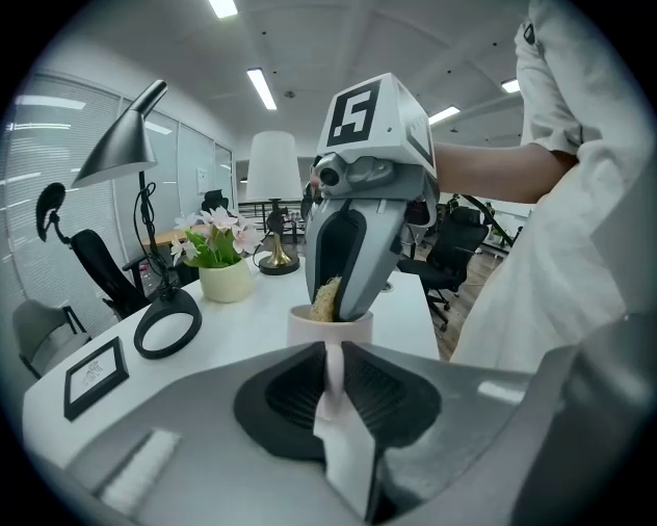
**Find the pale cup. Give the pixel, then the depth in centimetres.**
[330, 327], 11.6 cm

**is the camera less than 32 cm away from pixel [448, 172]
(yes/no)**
Yes.

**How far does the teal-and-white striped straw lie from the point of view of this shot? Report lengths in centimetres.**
No teal-and-white striped straw visible.

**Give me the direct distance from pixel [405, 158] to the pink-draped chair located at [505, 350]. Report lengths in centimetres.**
Not in frame.

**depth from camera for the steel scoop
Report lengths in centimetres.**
Not in view.

